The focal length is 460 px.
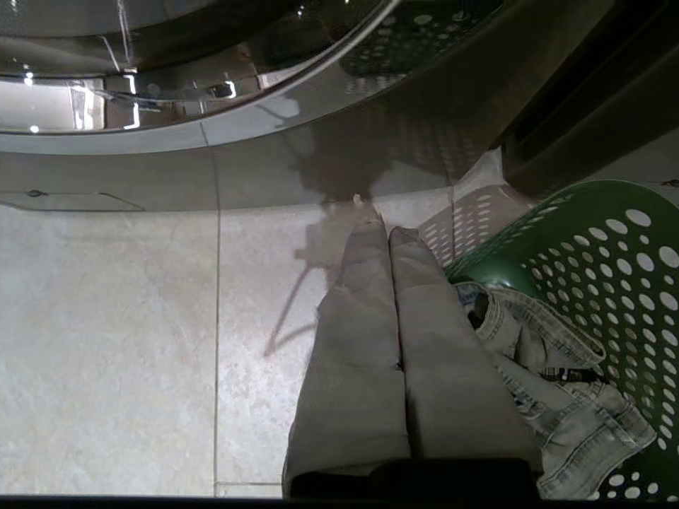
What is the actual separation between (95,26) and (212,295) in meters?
0.443

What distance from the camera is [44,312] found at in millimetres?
650

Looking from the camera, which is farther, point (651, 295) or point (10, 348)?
point (10, 348)

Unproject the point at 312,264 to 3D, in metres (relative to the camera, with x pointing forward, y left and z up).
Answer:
(0.643, 0.039, -0.012)

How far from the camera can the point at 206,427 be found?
62.7 cm

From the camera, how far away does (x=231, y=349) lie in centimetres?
63.6

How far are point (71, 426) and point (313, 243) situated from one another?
1.392 feet

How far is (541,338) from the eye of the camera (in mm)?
547

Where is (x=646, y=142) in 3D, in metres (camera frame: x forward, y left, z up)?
(0.416, -0.283, 0.104)

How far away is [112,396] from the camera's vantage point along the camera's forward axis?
2.084ft

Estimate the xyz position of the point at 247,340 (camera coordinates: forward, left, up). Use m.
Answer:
(0.636, 0.129, -0.119)

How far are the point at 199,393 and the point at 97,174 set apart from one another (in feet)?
1.072

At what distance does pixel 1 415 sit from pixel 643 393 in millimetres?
833

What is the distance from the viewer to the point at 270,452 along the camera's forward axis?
0.620m

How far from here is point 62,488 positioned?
2.077ft

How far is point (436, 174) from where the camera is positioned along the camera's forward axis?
56.9 centimetres

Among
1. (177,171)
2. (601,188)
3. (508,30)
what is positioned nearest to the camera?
(508,30)

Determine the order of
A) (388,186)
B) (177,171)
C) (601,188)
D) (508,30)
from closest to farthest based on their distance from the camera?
(508,30), (601,188), (177,171), (388,186)

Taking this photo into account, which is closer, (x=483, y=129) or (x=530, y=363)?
(x=483, y=129)

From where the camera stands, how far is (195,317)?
64.2 cm

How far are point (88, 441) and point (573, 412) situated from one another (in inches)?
25.24

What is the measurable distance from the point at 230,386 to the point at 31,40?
48.4cm

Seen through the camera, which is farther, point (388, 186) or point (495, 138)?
point (388, 186)
